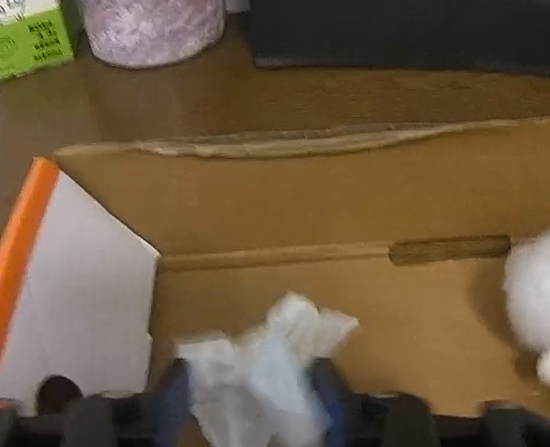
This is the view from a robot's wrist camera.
Who's closer to the camera, pixel (243, 98) or pixel (355, 251)? pixel (355, 251)
Please tell me the depth of pixel (28, 13) as seen from the camera. 357 mm
Is distance camera to pixel (352, 422) smaller than 80 mm? nope
Can you estimate how far pixel (243, 98) is from pixel (355, 251)? 149 mm
Pixel (481, 18) and pixel (405, 151): which is further from the camera? pixel (481, 18)
